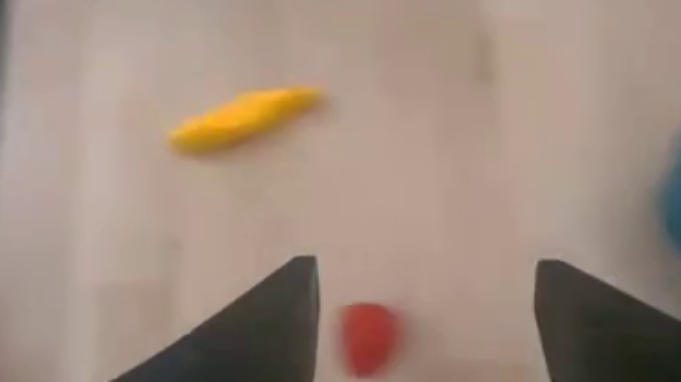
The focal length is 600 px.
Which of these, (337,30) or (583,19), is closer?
(583,19)

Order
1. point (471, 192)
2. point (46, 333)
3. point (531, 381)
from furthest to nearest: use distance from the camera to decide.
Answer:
point (46, 333) > point (471, 192) > point (531, 381)

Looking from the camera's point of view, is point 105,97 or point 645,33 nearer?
point 645,33

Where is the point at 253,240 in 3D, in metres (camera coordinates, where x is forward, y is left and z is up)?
(0.260, 0.037, -0.021)

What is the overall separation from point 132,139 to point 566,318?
23.8 cm

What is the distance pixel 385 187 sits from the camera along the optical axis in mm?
254

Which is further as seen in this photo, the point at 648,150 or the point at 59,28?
the point at 59,28

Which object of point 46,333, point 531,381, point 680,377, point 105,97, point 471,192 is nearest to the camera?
point 680,377

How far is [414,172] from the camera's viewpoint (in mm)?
253

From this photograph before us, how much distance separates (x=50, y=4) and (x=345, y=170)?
0.19 metres

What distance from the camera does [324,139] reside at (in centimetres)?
26.6

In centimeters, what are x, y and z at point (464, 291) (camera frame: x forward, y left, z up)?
(23.6, -5.0, -4.0)

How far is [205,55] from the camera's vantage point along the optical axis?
11.48 inches

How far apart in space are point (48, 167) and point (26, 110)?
0.04m

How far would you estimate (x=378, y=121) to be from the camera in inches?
10.38

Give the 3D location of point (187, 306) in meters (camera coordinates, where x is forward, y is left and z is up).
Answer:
(0.257, 0.064, -0.049)

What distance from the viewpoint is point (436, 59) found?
0.874ft

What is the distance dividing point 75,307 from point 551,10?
0.25 m

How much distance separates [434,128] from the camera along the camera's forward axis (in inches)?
10.14

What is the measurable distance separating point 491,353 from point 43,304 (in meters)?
0.20

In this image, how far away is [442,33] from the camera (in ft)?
0.89

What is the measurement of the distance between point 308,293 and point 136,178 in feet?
0.70

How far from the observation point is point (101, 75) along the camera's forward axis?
0.987ft
